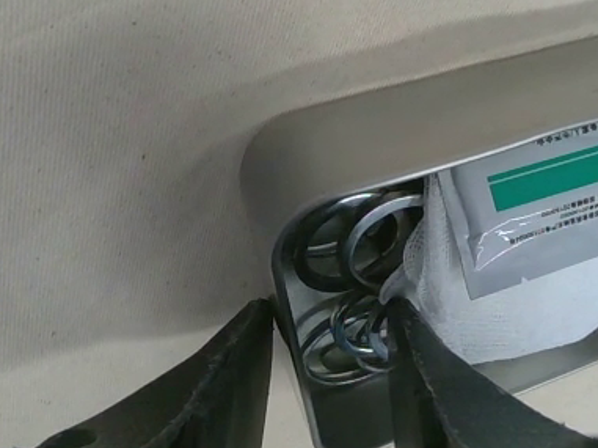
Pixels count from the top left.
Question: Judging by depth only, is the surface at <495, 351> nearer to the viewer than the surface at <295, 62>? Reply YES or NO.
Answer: NO.

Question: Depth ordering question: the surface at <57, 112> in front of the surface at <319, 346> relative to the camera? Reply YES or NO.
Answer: YES.

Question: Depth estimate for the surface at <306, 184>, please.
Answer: Roughly 11.0 cm.

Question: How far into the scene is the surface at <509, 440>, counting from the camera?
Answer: 6.7 cm, roughly.

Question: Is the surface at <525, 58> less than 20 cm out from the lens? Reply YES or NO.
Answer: YES.

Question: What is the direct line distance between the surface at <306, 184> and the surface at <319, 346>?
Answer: The distance is about 5.8 cm.

